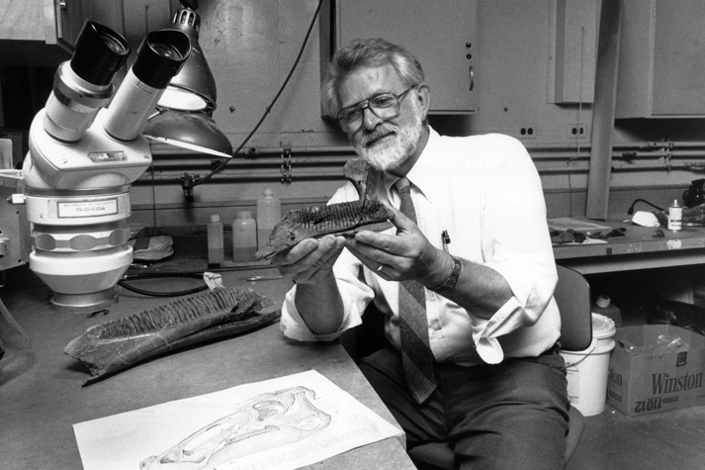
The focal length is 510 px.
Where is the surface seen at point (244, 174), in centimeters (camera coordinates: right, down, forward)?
(-55, -31, 257)

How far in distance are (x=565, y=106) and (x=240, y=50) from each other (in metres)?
1.87

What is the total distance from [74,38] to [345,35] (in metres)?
1.15

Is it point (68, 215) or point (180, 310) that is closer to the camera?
point (68, 215)

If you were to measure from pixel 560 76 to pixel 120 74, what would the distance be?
2725 millimetres

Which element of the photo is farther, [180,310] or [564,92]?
[564,92]

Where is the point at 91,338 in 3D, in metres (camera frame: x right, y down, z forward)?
(-0.55, 0.22, 1.08)

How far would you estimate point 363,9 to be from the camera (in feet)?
7.76

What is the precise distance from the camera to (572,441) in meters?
1.22

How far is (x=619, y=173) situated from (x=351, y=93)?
7.55 ft

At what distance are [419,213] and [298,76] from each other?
1444 mm

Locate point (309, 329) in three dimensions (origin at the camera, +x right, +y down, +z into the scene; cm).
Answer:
(-10, 22, 116)

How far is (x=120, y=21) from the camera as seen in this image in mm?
2358

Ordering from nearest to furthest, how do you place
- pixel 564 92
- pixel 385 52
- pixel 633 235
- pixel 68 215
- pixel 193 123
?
1. pixel 68 215
2. pixel 193 123
3. pixel 385 52
4. pixel 633 235
5. pixel 564 92

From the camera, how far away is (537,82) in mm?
2945

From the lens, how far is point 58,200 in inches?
29.2

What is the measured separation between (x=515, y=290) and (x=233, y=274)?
3.40ft

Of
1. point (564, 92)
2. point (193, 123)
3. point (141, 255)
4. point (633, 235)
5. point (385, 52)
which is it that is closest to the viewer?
point (193, 123)

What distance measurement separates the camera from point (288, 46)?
2563 millimetres

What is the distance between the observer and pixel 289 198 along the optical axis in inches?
104

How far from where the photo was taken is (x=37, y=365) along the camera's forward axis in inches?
42.0

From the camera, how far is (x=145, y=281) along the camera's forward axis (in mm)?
1730

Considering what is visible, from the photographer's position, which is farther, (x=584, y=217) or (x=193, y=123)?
(x=584, y=217)
